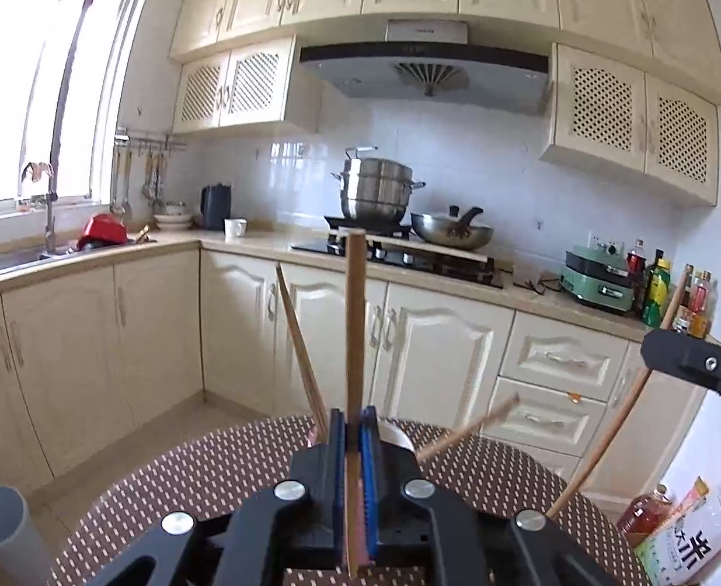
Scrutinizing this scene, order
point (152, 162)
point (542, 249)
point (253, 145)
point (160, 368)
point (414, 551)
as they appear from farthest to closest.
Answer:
point (253, 145), point (152, 162), point (542, 249), point (160, 368), point (414, 551)

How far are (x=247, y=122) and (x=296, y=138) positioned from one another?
0.329 metres

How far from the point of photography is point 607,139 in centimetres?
100.8

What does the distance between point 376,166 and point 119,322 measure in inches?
43.41

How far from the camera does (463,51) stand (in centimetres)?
97.0

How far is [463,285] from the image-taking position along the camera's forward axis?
1.068 metres

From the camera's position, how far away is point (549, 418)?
3.376ft

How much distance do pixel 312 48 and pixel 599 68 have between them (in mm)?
1105

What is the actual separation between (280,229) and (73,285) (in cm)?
117.5

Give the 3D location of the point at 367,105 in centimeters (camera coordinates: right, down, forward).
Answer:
(4.1, -93.7, 162.0)

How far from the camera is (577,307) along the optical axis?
3.359ft

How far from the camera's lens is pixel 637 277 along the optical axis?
3.388 ft

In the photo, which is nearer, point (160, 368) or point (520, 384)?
point (520, 384)

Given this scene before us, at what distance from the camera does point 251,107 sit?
149.9cm

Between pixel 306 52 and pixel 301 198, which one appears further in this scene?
pixel 301 198

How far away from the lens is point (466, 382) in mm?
1114

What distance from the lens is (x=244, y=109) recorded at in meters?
1.516

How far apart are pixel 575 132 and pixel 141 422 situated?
202.1 centimetres

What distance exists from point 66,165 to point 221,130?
0.841 metres

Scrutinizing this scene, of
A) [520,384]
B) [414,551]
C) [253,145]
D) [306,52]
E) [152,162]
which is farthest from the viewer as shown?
[253,145]

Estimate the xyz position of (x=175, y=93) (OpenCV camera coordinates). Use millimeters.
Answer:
(-1026, -1165, 1621)

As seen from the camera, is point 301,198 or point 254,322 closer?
point 254,322

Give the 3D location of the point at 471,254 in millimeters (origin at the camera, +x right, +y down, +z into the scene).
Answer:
(376, -135, 1179)
